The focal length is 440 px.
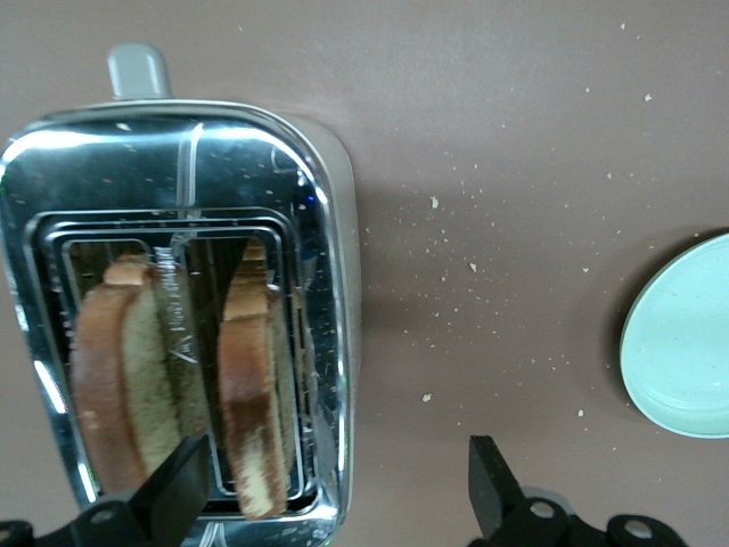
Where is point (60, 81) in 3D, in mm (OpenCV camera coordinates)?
(-236, -151, 336)

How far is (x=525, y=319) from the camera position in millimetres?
397

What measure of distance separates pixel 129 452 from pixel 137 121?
0.131 meters

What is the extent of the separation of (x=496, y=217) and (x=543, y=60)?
0.401 ft

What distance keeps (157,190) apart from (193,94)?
19.8 centimetres

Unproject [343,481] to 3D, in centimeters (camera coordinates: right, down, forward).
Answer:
(-1.3, 11.0, 23.7)

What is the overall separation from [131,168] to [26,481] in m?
0.460

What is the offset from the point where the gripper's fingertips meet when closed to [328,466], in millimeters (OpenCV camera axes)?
(-10, 36, 66)

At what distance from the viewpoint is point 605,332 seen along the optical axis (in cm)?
40.0

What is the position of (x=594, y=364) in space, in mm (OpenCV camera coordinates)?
(211, 80, 411)

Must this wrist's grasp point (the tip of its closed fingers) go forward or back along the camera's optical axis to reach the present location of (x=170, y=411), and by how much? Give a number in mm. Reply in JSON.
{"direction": "forward", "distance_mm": 44}

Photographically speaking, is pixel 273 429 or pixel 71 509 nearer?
pixel 273 429

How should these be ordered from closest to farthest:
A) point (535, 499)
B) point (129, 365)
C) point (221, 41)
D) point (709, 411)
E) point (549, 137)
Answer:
point (535, 499), point (129, 365), point (221, 41), point (549, 137), point (709, 411)

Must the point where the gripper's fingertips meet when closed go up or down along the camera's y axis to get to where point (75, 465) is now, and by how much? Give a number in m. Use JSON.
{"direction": "down", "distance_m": 0.033}

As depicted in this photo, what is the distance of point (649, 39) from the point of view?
327mm

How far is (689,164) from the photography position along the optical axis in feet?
1.164

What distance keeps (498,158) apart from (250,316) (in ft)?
0.841

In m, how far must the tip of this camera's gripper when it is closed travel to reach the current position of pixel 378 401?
0.268

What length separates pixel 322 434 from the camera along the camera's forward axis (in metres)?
0.223

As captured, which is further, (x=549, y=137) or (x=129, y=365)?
(x=549, y=137)

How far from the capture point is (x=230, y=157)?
7.01 inches

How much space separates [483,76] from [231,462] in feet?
1.027

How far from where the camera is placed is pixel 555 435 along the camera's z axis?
0.436 meters

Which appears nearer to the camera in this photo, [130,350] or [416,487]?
[130,350]

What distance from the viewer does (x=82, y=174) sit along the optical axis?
18.0 centimetres

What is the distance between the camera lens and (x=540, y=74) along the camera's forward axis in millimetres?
335

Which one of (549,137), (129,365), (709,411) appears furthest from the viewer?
(709,411)
